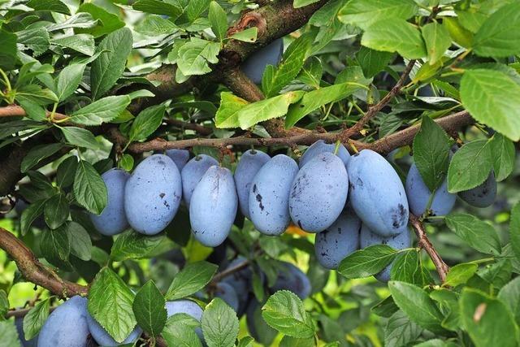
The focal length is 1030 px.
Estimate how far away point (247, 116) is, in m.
0.54
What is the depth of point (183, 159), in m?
0.64
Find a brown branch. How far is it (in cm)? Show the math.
Position in the image: (429, 247)
Endpoints: (410, 214), (445, 279)
Size in pixels = √((445 - 410)² + (279 - 214)²) = 74 px
Real size ≈ 4.0 cm
Depth = focal length · real size / size in pixels = 1030 · 4.0 / 74 = 55.7 cm
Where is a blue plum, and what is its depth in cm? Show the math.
Position in the image: (377, 193)
Endpoints: (359, 152), (395, 234)
Size in pixels = √((395 - 359)² + (234 - 152)²) = 90 px
Real size ≈ 4.8 cm
Depth = focal length · real size / size in pixels = 1030 · 4.8 / 90 = 54.9 cm
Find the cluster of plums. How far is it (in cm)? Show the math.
Position in the image: (280, 199)
Endpoints: (108, 193), (491, 202)
Size in pixels = √((491 - 108)² + (202 - 193)²) = 383 px
Real size ≈ 21.9 cm
Depth = focal length · real size / size in pixels = 1030 · 21.9 / 383 = 58.9 cm
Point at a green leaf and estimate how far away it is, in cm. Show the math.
Position in the image: (431, 153)
Endpoints: (429, 117), (434, 190)
Size in pixels = √((434 - 429)² + (190 - 117)²) = 73 px
Real size ≈ 4.0 cm
Depth = focal length · real size / size in pixels = 1030 · 4.0 / 73 = 56.4 cm
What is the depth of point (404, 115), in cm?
62.2
